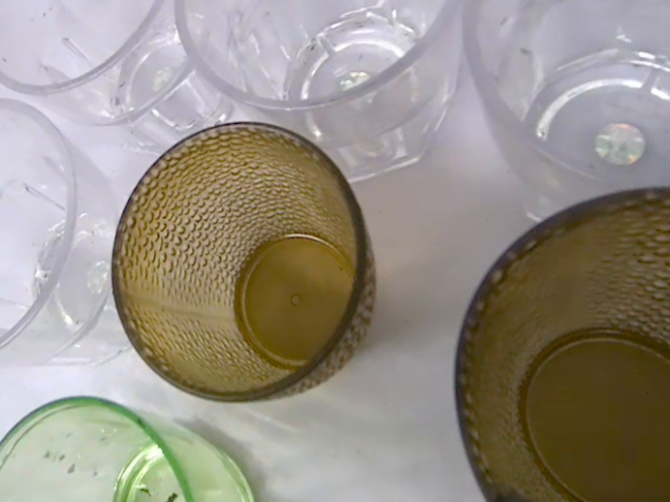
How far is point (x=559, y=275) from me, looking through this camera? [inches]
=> Roughly 7.2 inches
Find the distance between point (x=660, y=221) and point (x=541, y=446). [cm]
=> Roughly 9.4 centimetres
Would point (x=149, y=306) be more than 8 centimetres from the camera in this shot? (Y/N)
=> Y
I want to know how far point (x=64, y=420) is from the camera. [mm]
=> Roughly 190 millimetres
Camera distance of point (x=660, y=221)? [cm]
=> Roughly 15.9 centimetres
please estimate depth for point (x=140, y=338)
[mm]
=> Roughly 184 millimetres
